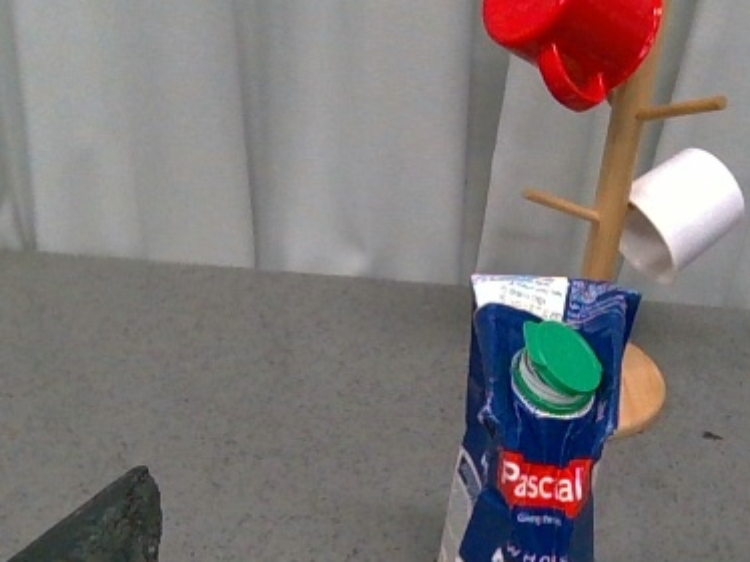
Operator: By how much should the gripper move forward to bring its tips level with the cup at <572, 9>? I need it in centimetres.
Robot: 34.6cm.
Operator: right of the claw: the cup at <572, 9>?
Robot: Yes.
